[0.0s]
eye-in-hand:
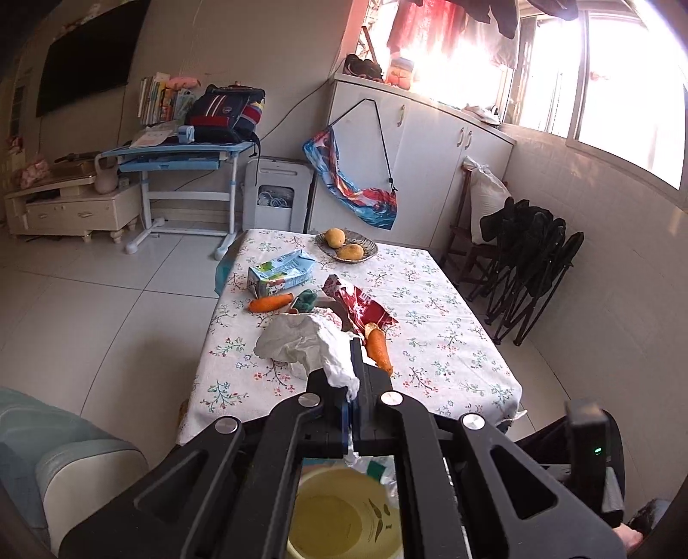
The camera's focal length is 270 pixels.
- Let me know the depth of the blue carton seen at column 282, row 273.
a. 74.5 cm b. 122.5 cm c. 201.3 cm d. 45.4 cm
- d
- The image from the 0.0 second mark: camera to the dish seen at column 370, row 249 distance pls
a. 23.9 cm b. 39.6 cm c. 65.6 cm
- c
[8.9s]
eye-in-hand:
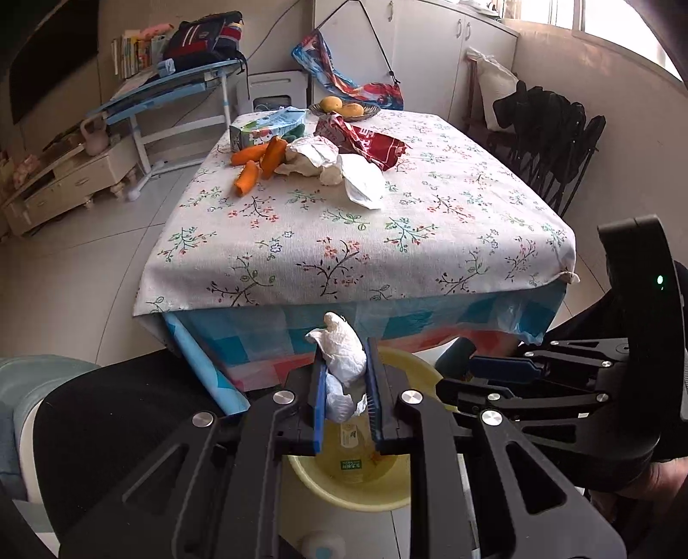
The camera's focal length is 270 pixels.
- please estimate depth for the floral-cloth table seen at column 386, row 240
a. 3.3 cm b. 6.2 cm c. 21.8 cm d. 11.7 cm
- c
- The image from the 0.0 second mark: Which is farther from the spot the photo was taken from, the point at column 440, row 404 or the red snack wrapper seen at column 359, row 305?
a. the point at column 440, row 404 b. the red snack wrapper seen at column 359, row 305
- b
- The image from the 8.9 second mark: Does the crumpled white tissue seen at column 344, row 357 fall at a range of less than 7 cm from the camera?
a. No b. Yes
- a
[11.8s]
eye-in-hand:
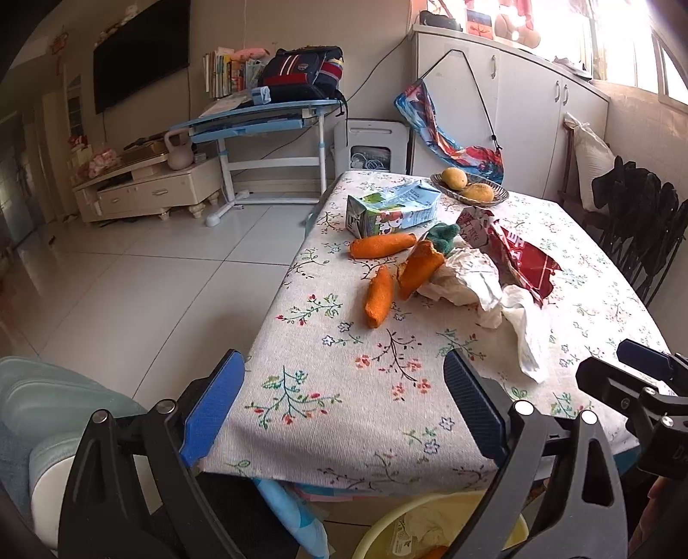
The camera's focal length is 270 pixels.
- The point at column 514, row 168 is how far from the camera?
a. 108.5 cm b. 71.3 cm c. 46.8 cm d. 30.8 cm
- a
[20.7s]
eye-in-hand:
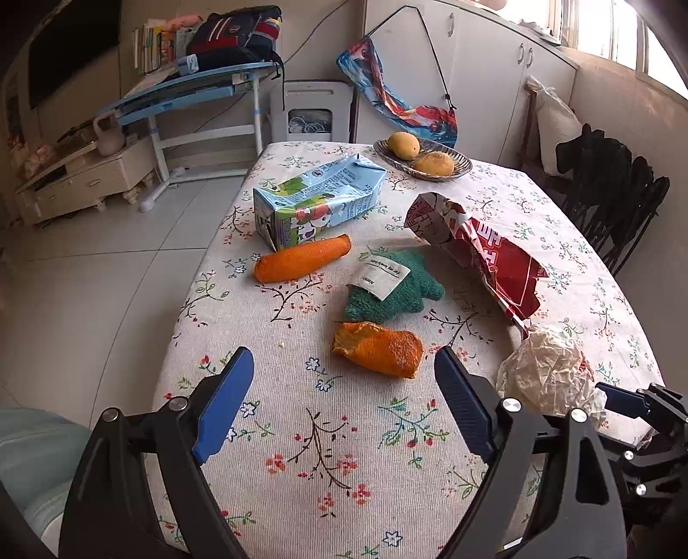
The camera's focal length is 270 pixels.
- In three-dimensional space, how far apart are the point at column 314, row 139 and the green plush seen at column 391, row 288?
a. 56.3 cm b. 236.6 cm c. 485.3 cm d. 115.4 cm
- d
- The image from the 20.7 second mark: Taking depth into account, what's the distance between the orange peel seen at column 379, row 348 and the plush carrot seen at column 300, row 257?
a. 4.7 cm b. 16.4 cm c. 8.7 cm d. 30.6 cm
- c
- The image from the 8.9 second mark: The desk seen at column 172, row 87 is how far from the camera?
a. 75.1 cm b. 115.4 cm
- a
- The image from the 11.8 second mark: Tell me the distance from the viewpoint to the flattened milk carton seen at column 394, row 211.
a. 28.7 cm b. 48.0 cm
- a
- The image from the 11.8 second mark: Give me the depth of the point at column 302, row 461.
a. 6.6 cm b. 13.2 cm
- b
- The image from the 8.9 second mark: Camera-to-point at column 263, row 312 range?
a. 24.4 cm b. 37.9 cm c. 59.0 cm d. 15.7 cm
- a
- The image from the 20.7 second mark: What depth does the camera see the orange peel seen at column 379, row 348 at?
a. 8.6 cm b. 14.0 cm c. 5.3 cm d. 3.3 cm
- b
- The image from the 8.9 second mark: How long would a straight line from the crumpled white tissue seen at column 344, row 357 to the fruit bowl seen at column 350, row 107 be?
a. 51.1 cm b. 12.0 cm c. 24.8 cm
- a
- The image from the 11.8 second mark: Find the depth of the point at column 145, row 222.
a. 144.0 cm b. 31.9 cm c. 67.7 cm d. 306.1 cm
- a
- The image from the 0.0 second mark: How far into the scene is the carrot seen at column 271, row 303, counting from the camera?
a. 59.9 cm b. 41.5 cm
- b
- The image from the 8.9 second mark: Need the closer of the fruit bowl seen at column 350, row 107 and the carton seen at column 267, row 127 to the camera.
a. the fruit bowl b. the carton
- b
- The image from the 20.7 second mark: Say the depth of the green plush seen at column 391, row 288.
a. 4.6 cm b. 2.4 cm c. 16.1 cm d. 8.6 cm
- c
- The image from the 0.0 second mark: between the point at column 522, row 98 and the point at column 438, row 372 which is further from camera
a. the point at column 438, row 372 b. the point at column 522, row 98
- b
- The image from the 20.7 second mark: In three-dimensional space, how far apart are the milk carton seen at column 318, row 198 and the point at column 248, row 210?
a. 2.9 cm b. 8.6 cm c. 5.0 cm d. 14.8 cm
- b
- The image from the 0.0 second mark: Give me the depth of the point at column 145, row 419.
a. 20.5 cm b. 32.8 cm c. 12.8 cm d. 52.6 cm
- d
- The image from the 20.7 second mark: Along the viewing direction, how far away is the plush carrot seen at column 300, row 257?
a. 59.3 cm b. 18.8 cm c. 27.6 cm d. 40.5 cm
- b
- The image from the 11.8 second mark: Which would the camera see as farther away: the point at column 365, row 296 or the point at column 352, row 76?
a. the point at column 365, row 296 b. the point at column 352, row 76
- b
